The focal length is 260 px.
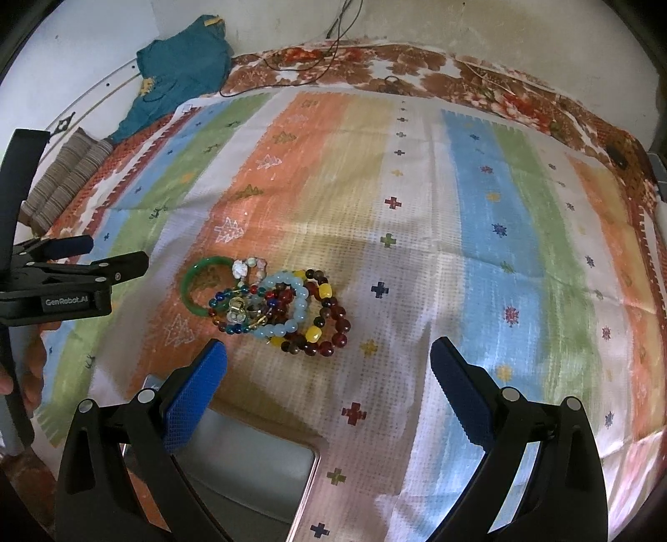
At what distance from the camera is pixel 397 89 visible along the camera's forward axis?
0.484m

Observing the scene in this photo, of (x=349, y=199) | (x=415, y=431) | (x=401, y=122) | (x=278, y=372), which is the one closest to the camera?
(x=415, y=431)

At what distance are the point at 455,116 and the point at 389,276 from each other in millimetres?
420

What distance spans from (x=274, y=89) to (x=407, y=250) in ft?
1.817

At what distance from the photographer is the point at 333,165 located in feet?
1.106

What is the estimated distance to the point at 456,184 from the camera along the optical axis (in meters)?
0.307

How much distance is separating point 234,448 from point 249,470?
0.018m

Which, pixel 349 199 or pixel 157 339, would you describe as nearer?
pixel 157 339

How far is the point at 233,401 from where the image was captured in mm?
199

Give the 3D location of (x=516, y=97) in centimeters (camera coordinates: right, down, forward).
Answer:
(50.1, -48.0, 43.6)

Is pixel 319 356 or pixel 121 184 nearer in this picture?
pixel 319 356

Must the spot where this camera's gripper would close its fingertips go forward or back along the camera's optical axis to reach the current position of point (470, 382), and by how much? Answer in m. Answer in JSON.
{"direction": "back", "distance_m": 0.054}

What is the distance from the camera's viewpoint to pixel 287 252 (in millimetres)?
272

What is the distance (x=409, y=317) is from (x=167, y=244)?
1.007 ft

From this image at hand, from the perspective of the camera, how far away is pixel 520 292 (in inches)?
8.86

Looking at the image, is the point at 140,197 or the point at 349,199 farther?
the point at 140,197

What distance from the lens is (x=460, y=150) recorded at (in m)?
0.349

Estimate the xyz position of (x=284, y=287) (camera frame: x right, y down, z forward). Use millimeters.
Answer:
(-48, 14, 248)

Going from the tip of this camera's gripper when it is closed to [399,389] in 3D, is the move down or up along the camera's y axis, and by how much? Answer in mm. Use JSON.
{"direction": "down", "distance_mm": 60}

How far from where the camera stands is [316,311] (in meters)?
0.239

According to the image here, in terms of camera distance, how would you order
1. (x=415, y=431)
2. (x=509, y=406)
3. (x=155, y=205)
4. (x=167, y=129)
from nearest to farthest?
(x=509, y=406) → (x=415, y=431) → (x=155, y=205) → (x=167, y=129)

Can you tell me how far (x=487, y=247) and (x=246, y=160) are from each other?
364 millimetres

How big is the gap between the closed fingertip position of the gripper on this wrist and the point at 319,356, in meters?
0.095

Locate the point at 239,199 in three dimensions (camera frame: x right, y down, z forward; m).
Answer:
(-0.125, -0.099, 0.319)

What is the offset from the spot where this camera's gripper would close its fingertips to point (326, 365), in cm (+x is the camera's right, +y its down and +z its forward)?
(-0.7, 4.3, 8.2)

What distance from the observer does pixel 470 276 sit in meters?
0.237

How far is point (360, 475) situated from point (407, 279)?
18.4 cm
